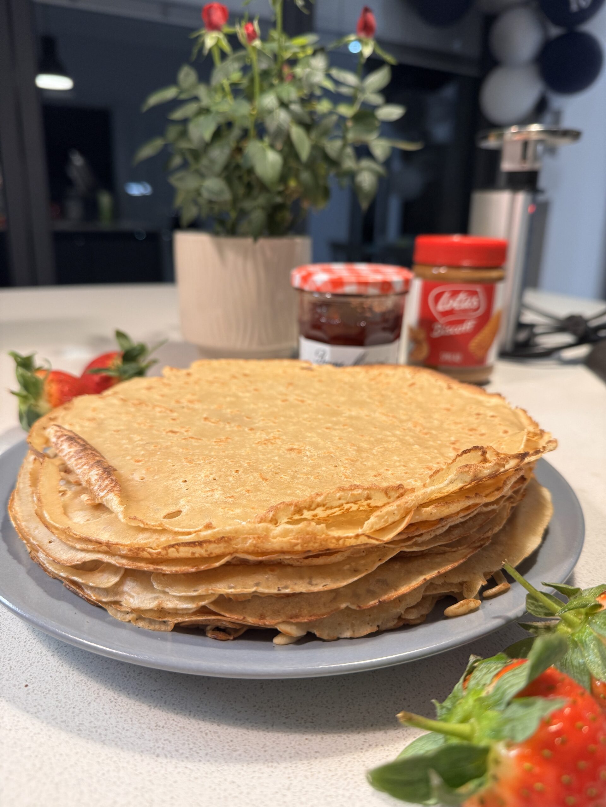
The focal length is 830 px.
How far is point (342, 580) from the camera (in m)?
0.354
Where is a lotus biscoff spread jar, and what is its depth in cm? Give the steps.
Location: (456, 305)
Opposite edges: (452, 376), (459, 235)
Size in the image = √((459 − 452)² + (376 − 235)²) = 141 px
Real size ≈ 11.0 cm
Distance from the camera = focal length × real size / size in the image = 830 × 11.0 / 141 = 64.8 cm
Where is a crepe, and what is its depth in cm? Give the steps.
Location: (280, 498)
Opposite edges: (10, 506), (547, 494)
Size in the image = √((547 − 10)² + (506 − 494)²) = 537 px
Real size ≈ 25.2 cm
Distance from the camera = focal length × real size / size in the image = 830 × 25.2 / 537 = 38.9 cm
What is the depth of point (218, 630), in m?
0.359
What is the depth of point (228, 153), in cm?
63.2
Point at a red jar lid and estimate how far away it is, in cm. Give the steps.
Location: (351, 277)
Opposite edges: (290, 276), (410, 279)
Size in the image = √((410 − 290)² + (279 − 276)²) = 120 px
Real size ≈ 8.4 cm
Distance from the camera = focal length × real size / size in the image = 830 × 8.4 / 120 = 58.1 cm
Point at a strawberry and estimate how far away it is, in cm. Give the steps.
Location: (117, 365)
Opposite edges: (82, 385), (158, 345)
Size in the image = √((158 − 82)² + (385 − 345)²) = 86 px
Real size ≈ 6.0 cm
Distance from the camera = focal length × real size / size in the image = 830 × 6.0 / 86 = 57.9 cm
